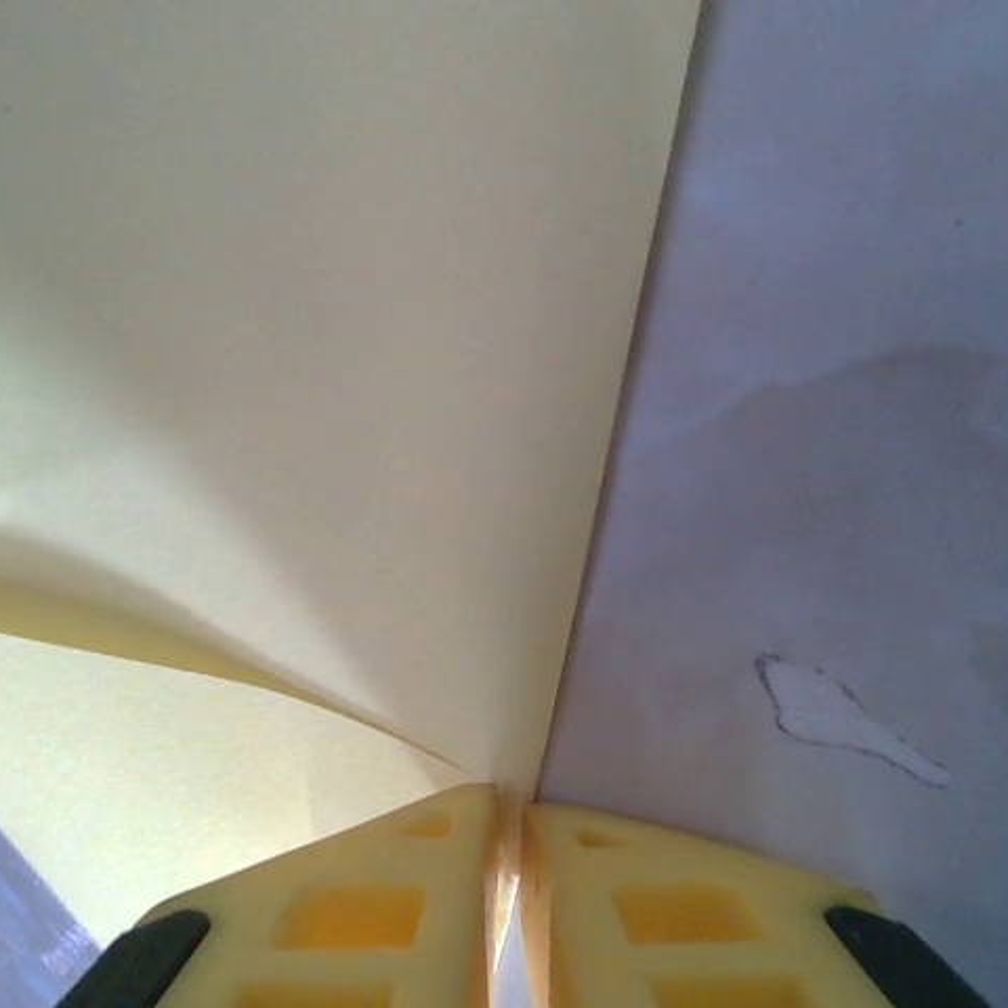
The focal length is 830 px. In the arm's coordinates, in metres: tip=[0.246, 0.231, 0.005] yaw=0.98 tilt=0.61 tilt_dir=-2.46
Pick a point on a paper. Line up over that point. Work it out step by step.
Paper: pixel (244, 303)
Spot straight below the gripper: (532, 825)
Offset right in the picture: about -0.033 m
Offset up in the picture: about 0.057 m
Picture right, in the arm's axes = (cos(yaw), sin(yaw)) = (cos(0.98), sin(0.98)) = (0.557, 0.830)
Picture up, in the arm's axes = (-sin(yaw), cos(yaw)) = (-0.830, 0.557)
Move = offset right * picture right + offset up * picture up = -0.033 * (0.557, 0.830) + 0.057 * (-0.830, 0.557) = (-0.066, 0.004) m
Goal = tip + move = (0.246, 0.231) + (-0.066, 0.004) = (0.180, 0.235) m
Length of the move = sqrt((-0.066)^2 + 0.004^2) = 0.066 m
Lined up to begin with (within 0.02 m)? 0.066 >= 0.02, so no
